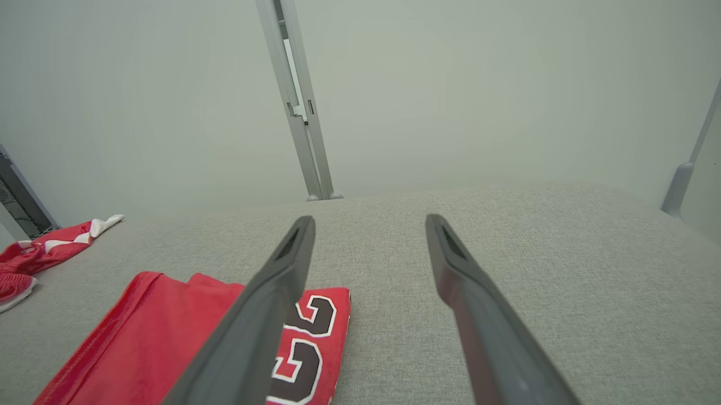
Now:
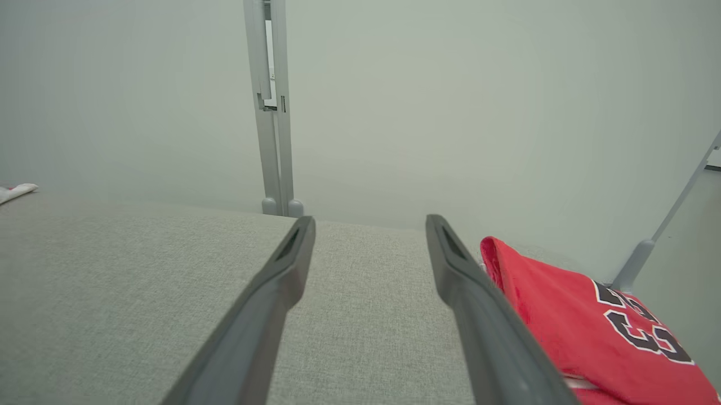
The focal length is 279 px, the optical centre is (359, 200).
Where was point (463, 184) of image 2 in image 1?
[489, 145]
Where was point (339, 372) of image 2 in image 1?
[419, 283]
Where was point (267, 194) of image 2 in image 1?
[310, 193]
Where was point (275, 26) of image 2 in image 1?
[292, 41]
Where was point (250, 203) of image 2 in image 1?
[296, 203]
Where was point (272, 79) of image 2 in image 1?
[298, 87]
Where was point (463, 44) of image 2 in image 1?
[463, 15]
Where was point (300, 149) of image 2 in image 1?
[332, 145]
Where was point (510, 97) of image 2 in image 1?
[516, 52]
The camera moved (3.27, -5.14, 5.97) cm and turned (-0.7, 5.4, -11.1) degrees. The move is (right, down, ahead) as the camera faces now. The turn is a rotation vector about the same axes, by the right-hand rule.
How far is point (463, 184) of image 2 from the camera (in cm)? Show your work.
Match in image 1: (489, 145)
Lens distortion: small
With the camera's turn undone = (489, 145) rotated by (0.7, -5.4, 11.1) degrees = (467, 166)
Shift in y = 166 - 184 = -18 px
Pixels from centre = 166 - 200 = -34 px
Depth = (focal length * move down - pixels from centre * move ahead) / shift = (279 * (-5.14) - (-34) * 5.97) / (-18) = (-1434.06 - (-202.98)) / (-18) = -1231.08 / (-18) = 68.4 cm
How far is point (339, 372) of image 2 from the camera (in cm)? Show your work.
Match in image 1: (419, 283)
Lens distortion: small
With the camera's turn undone = (419, 283) rotated by (0.7, -5.4, 11.1) degrees = (376, 286)
Shift in y = 286 - 372 = -86 px
Pixels from centre = 286 - 200 = 86 px
Depth = (focal length * move down - pixels from centre * move ahead) / shift = (279 * (-5.14) - 86 * 5.97) / (-86) = (-1434.06 - 513.42) / (-86) = -1947.48 / (-86) = 22.6 cm
